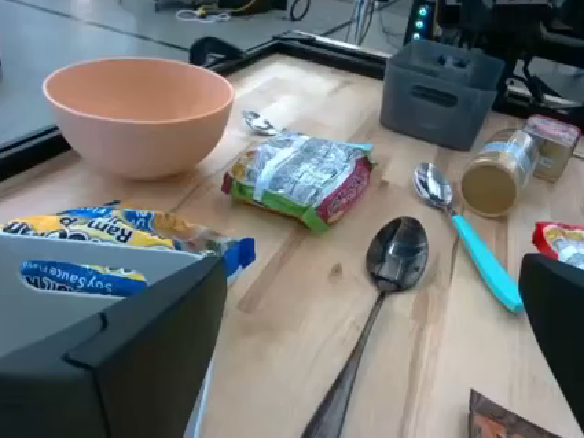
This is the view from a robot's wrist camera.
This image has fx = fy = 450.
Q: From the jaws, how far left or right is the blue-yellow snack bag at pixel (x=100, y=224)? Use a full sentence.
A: Measured sideways from the fingers, the position of the blue-yellow snack bag at pixel (x=100, y=224) is 6 inches to the left.
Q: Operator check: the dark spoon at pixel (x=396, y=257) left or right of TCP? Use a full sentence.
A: From the hand's current position, the dark spoon at pixel (x=396, y=257) is to the right.
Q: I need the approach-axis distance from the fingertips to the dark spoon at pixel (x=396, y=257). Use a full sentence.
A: The axial distance from the jaws to the dark spoon at pixel (x=396, y=257) is 8 inches.
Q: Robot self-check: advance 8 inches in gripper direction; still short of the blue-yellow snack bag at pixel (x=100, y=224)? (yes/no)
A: no
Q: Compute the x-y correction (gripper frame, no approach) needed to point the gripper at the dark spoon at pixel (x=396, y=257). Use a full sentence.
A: To center the dark spoon at pixel (x=396, y=257) on the tool axis, the gripper moves 1 inch to the right and 4 inches down.
